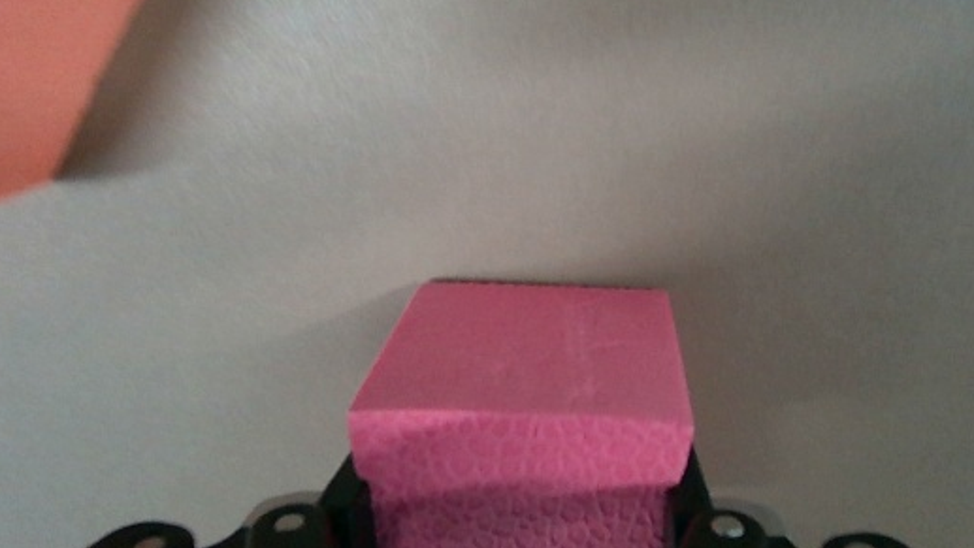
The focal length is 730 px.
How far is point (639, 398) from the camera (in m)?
0.135
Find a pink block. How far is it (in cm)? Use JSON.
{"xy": [522, 419], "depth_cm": 12.8}
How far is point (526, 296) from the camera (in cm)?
17.6
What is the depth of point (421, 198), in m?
0.178
